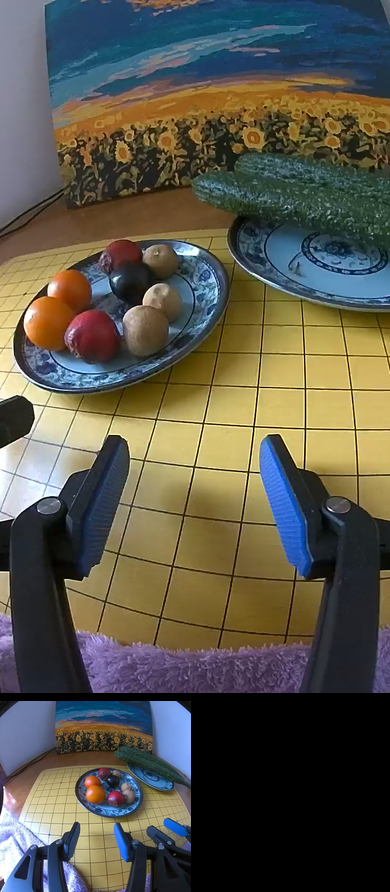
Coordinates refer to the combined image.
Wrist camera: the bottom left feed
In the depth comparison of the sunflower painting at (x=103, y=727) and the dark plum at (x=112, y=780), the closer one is the dark plum.
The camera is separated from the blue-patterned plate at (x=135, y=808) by 156 mm.
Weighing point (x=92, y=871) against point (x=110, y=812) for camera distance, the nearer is point (x=92, y=871).
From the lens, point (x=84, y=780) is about 211 mm away.
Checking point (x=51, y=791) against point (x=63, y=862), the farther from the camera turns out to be point (x=51, y=791).
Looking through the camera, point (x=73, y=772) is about 247 mm away.
